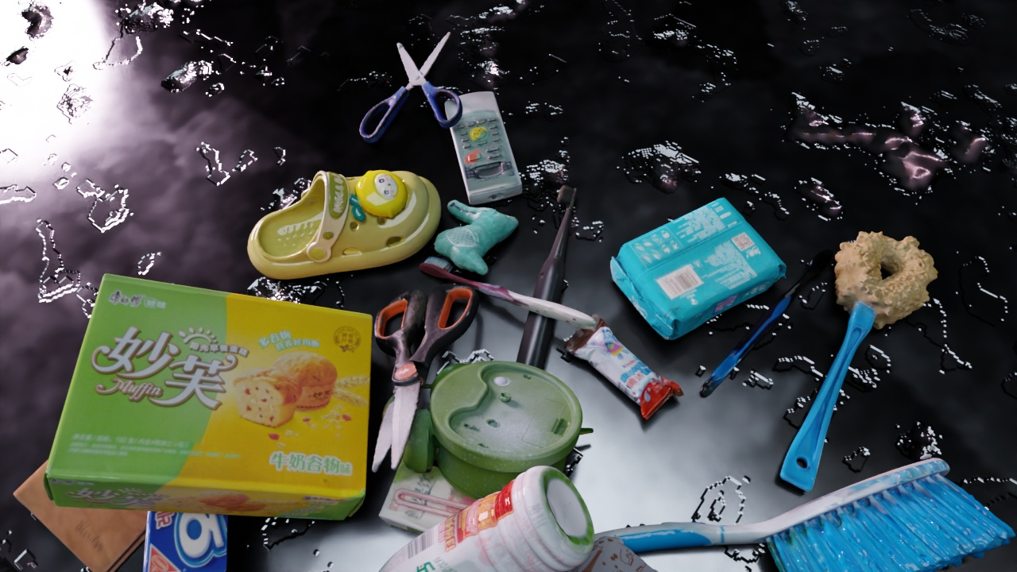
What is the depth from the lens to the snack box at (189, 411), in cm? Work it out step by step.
Opposite edges: (65, 399), (369, 399)
Physical span parallel to the image plane ≈ 23.1 cm
Span in pixels = 369 − 65 = 304 px
Focal length ≈ 730 px
Distance = focal length × physical span ÷ span in pixels = 730 × 23.1 ÷ 304 = 55.5 cm
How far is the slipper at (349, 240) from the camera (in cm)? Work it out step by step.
Opposite edges: (249, 234), (440, 207)
Physical span parallel to the image plane ≈ 18.2 cm
Span in pixels = √((440 − 249)² + (234 − 207)²) = 193 px
Distance = focal length × physical span ÷ span in pixels = 730 × 18.2 ÷ 193 = 68.8 cm
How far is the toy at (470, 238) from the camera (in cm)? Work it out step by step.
Opposite edges: (447, 204), (516, 228)
Physical span parallel to the image plane ≈ 6.9 cm
Span in pixels = √((516 − 447)² + (228 − 204)²) = 73 px
Distance = focal length × physical span ÷ span in pixels = 730 × 6.9 ÷ 73 = 69.0 cm
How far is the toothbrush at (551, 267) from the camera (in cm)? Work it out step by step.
Opposite edges: (575, 188), (529, 365)
Physical span parallel to the image plane ≈ 16.8 cm
Span in pixels = √((575 − 529)² + (365 − 188)²) = 183 px
Distance = focal length × physical span ÷ span in pixels = 730 × 16.8 ÷ 183 = 67.0 cm
